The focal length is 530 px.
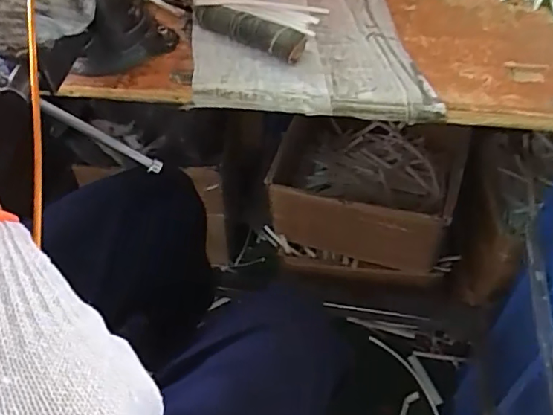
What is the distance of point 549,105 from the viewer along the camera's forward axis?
1.506 feet

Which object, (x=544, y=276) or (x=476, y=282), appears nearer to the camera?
(x=544, y=276)

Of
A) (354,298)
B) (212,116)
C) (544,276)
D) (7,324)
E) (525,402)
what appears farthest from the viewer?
(354,298)

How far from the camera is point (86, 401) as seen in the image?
0.489 feet

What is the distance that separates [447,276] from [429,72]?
625mm

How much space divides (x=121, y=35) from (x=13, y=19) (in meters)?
0.133

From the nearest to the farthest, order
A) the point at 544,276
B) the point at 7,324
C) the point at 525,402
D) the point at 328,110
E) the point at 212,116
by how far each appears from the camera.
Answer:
the point at 7,324
the point at 328,110
the point at 544,276
the point at 525,402
the point at 212,116

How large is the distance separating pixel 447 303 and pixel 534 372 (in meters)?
0.299

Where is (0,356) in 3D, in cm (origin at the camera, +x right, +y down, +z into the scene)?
(-7.8, 4.2, 14.4)

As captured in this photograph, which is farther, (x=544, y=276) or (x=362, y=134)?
(x=362, y=134)

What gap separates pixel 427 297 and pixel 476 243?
5.53 inches

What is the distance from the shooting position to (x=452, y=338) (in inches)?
45.78

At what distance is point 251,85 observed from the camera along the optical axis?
0.471 metres

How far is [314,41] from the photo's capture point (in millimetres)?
517

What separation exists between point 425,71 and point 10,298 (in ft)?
1.418

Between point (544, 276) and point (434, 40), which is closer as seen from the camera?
point (434, 40)

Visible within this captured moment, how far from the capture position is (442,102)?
1.503 ft

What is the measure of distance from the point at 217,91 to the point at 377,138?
2.445ft

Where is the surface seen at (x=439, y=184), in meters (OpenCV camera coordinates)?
(0.332, -0.050, 1.139)

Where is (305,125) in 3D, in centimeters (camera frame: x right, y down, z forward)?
(5.6, -16.4, 106.8)

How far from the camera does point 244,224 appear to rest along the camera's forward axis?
1266 mm

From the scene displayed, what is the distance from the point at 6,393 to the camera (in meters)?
0.140

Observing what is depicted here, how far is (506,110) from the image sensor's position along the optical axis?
45.8 centimetres
